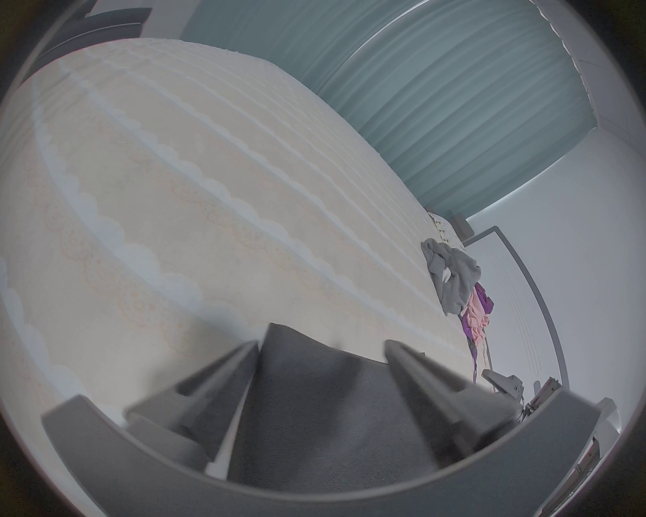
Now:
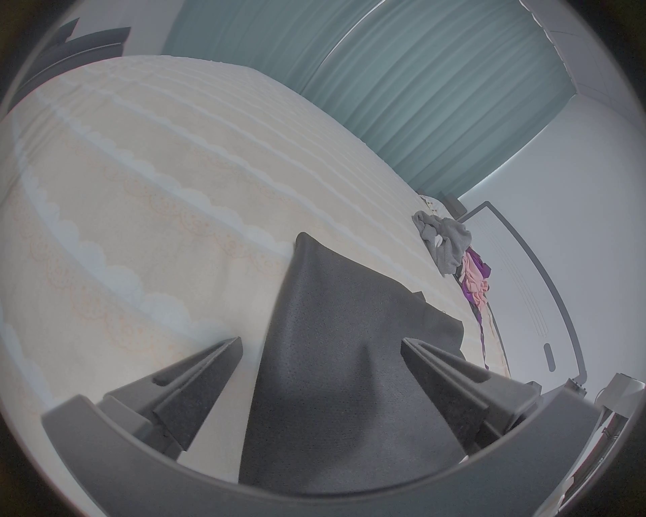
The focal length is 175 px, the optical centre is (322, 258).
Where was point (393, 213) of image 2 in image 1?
[403, 243]
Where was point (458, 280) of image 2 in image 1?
[460, 315]
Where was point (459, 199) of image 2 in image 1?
[467, 220]
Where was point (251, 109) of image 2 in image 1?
[254, 109]
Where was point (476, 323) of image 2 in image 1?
[471, 360]
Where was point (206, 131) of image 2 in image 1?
[184, 140]
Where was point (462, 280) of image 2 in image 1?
[463, 314]
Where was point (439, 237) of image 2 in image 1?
[448, 272]
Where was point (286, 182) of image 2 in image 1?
[278, 218]
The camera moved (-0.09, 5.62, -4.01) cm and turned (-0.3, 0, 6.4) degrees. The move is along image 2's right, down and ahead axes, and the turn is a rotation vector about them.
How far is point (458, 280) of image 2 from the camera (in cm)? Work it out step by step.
In image 1: (460, 315)
Lens distortion: too large to triangulate
Depth ≈ 53.1 cm
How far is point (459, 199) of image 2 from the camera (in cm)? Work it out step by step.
In image 1: (467, 220)
Lens distortion: too large to triangulate
Depth ≈ 143.3 cm
